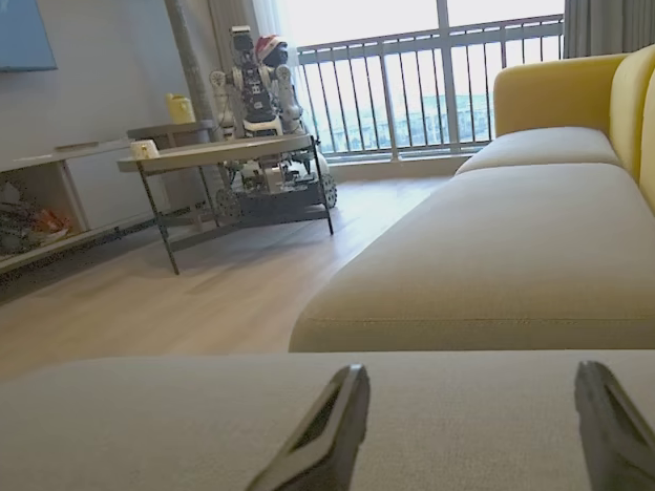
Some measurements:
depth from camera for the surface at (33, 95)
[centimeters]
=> Maybe 298.4 cm.
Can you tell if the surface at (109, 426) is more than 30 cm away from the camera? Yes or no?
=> yes
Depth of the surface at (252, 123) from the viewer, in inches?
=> Close to 126.9 in.
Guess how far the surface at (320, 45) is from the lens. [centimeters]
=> Roughly 435.1 cm from the viewpoint.
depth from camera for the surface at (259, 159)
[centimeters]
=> The camera is 340.6 cm from the surface at (259, 159).
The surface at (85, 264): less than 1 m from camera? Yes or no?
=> no
